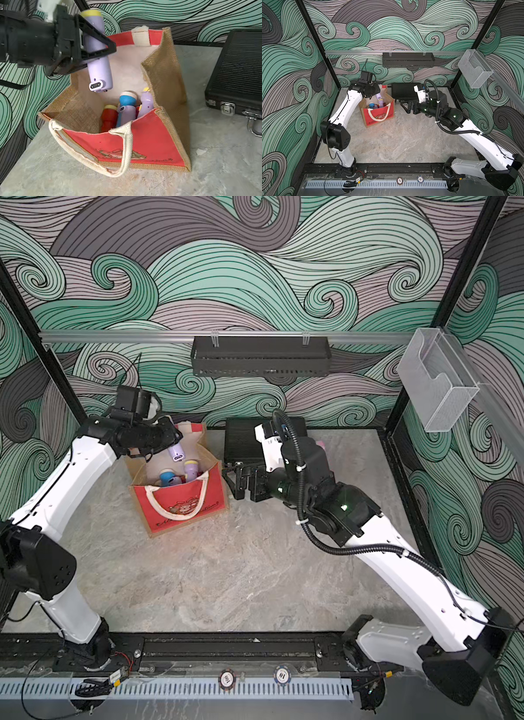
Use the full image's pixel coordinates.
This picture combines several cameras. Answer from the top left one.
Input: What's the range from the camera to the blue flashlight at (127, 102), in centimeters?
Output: The camera is separated from the blue flashlight at (127, 102) by 51.0 centimeters.
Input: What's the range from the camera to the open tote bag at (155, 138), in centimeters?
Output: The camera is separated from the open tote bag at (155, 138) by 31.6 centimeters.
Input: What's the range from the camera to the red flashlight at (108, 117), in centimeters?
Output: The camera is separated from the red flashlight at (108, 117) by 52.4 centimeters.
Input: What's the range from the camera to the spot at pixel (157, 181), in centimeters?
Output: The camera is separated from the spot at pixel (157, 181) by 43.4 centimeters.
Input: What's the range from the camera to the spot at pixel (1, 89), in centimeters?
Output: The camera is separated from the spot at pixel (1, 89) by 58.9 centimeters.
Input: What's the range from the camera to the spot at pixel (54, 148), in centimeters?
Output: The camera is separated from the spot at pixel (54, 148) by 59.8 centimeters.
